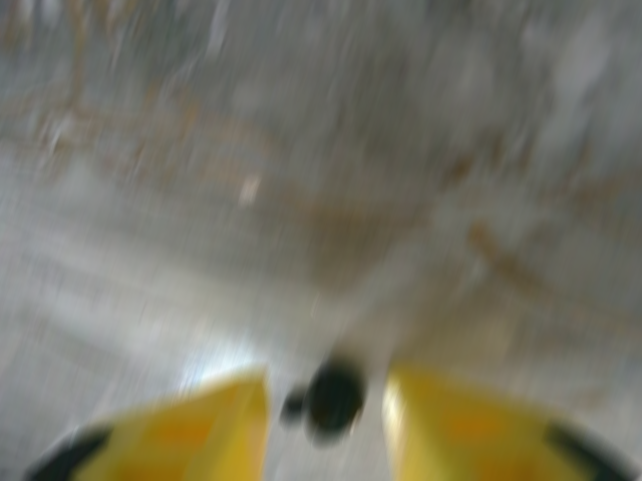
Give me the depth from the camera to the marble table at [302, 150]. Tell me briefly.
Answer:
Maybe 6.5 cm.
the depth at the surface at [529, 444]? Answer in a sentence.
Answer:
That's 5.9 cm.
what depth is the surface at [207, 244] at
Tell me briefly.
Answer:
8.4 cm from the camera.
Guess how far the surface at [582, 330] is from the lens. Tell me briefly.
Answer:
About 7.2 cm.
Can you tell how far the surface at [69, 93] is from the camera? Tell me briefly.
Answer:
Close to 7.0 cm.
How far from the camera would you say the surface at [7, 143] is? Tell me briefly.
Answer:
Around 8.1 cm.
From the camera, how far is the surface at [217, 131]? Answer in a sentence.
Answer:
It's about 6.7 cm away.
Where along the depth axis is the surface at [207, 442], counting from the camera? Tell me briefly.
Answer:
About 6.2 cm from the camera.
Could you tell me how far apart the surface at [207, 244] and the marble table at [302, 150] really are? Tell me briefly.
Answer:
About 3.3 cm apart.
